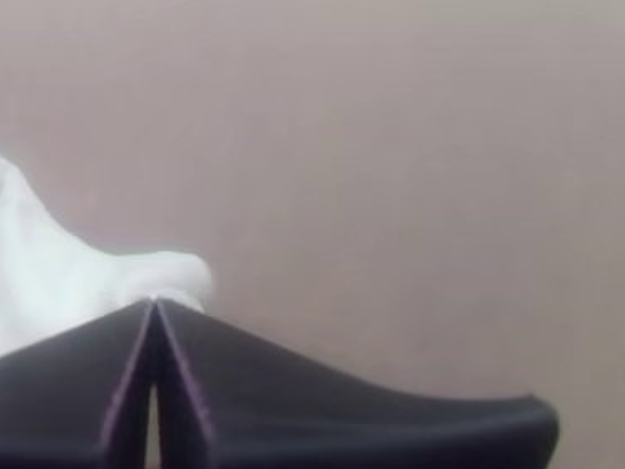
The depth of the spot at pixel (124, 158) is 25 cm.
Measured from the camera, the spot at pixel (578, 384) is 24 cm away.
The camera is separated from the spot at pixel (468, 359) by 24 cm.
